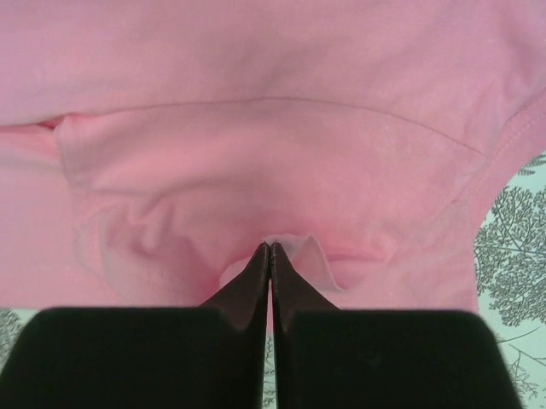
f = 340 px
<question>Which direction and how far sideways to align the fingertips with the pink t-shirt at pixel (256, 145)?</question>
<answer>Close to 0.3 in left.</answer>
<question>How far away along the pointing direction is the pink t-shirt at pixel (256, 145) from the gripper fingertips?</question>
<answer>Still 2.1 in.</answer>
